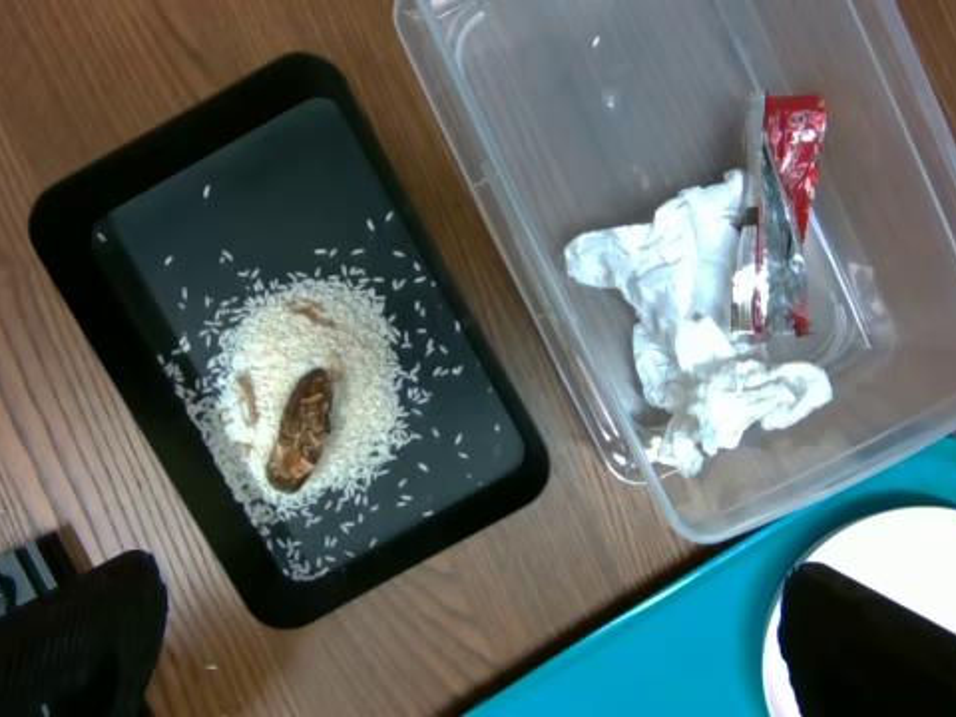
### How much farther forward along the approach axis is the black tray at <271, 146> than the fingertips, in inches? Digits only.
12.3

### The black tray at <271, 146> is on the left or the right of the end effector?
left

